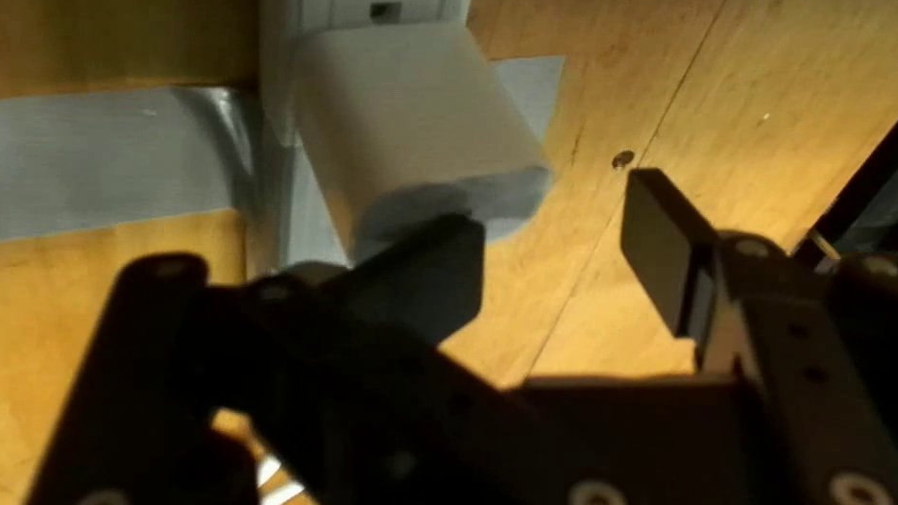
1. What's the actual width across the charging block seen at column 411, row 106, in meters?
0.045 m.
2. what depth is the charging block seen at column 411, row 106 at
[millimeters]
138 mm.
